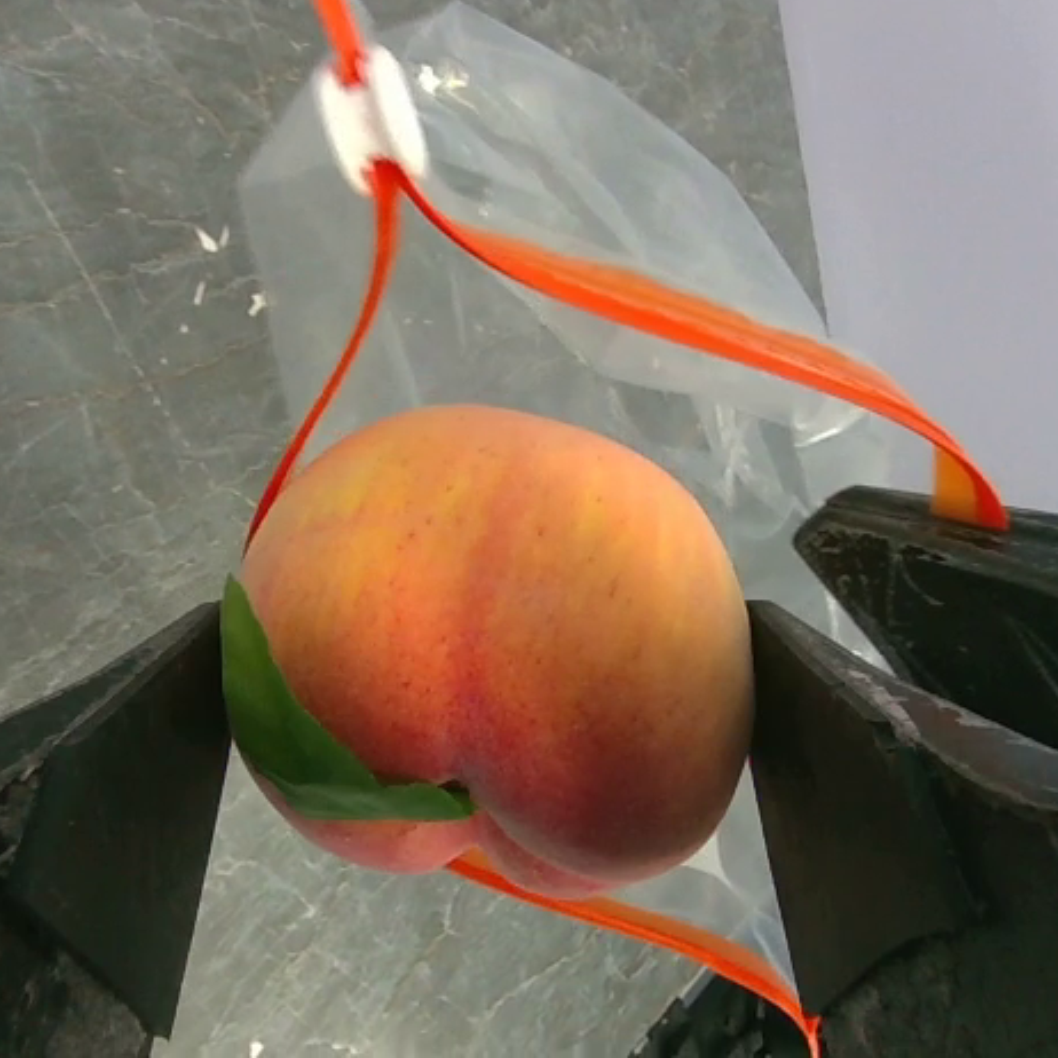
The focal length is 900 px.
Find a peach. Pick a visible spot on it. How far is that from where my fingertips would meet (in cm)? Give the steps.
Where the fingertips would meet: at (487, 622), depth: about 14.9 cm
Peach: at (495, 598), depth: about 10.7 cm
Ahead = object depth - fingertip depth = 10.7 - 14.9 = -4.2 cm
Right of the fingertips: about 0.2 cm
Down from the fingertips: about -0.8 cm
Total distance = sqrt(ahead^2 + right^2 + down^2) = sqrt((-4.2)^2 + 0.2^2 + (-0.8)^2) = 4.3 cm
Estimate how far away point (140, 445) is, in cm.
25.6
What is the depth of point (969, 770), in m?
0.079
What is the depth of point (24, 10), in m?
0.240
